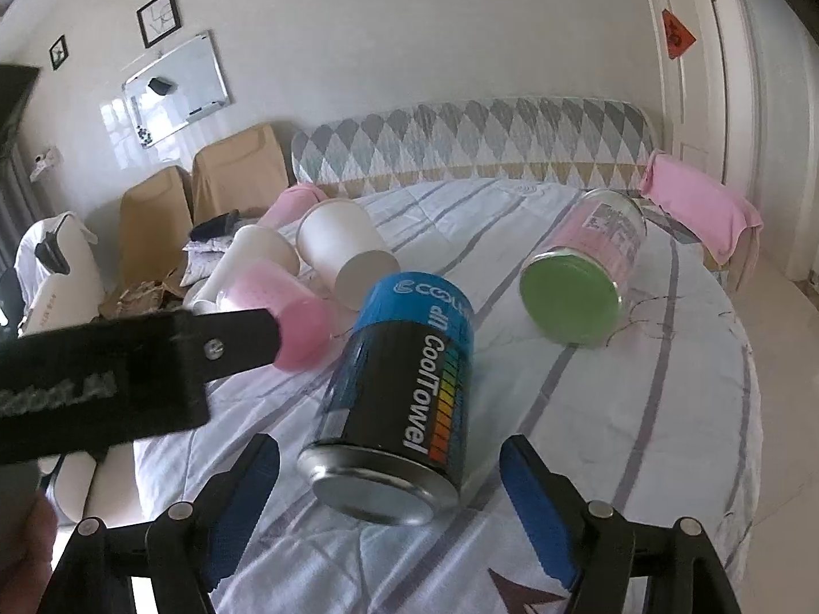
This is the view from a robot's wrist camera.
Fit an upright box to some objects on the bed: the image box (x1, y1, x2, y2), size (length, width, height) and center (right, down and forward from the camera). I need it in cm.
- black and blue can: [298, 272, 473, 525], [10.7, 5.3, 5.6], [0.2, 4.0, 14.9] cm

